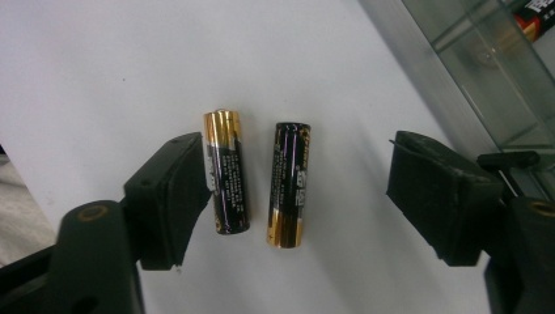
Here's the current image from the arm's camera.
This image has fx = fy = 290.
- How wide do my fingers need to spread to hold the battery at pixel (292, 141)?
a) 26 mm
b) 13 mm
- b)
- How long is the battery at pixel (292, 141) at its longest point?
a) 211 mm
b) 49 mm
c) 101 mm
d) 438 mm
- b)
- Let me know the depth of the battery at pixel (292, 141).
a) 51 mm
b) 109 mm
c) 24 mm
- b)
